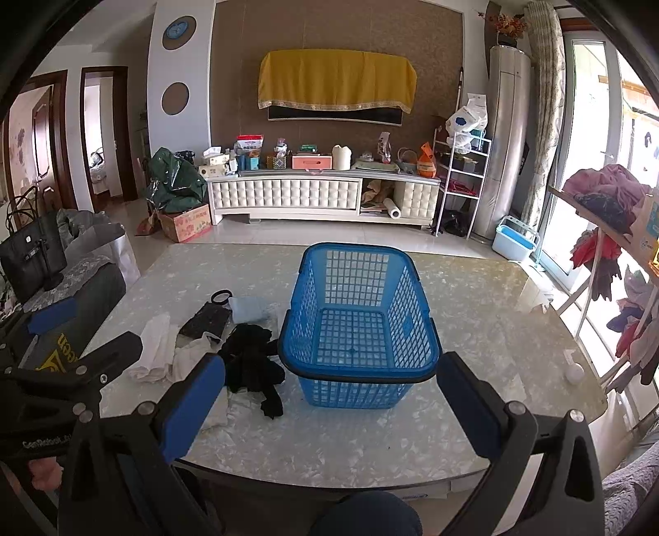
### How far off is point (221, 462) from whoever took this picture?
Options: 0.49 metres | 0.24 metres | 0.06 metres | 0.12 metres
0.24 metres

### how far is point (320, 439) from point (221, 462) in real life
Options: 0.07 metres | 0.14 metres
0.14 metres

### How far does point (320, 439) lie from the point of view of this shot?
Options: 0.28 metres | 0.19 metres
0.28 metres

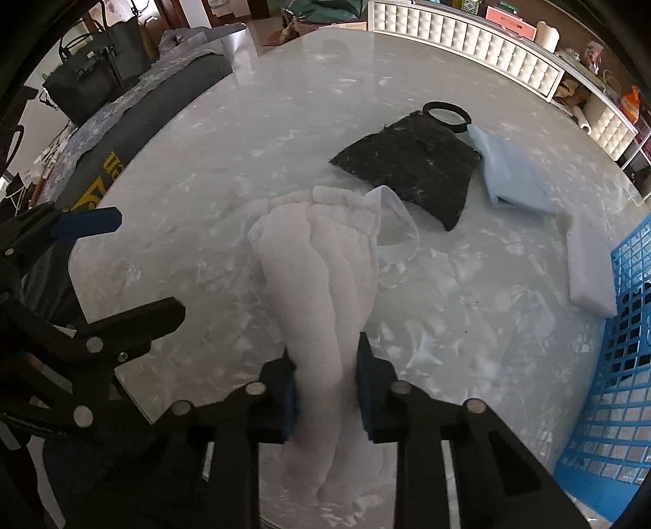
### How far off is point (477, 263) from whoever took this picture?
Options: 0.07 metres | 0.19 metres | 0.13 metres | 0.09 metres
0.13 metres

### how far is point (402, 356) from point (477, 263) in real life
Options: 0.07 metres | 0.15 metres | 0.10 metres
0.07 metres

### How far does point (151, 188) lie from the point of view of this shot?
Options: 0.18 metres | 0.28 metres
0.18 metres

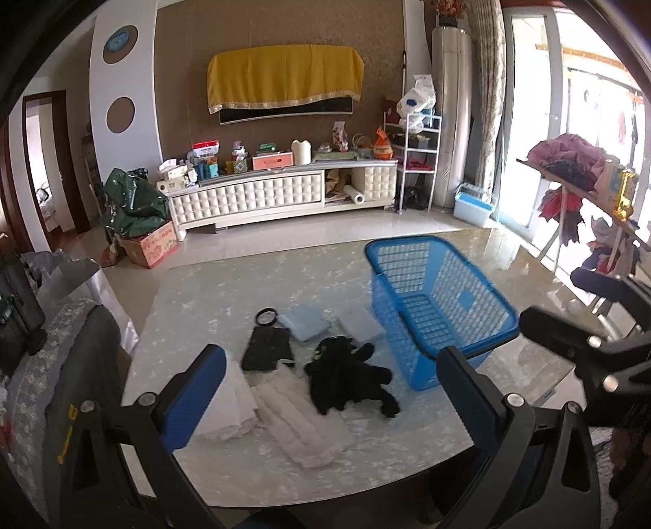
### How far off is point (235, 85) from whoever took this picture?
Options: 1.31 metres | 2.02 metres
1.31 metres

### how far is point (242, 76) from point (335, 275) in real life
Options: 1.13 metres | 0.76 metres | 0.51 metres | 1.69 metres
1.69 metres

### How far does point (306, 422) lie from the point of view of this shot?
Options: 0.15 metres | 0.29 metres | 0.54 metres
0.29 metres

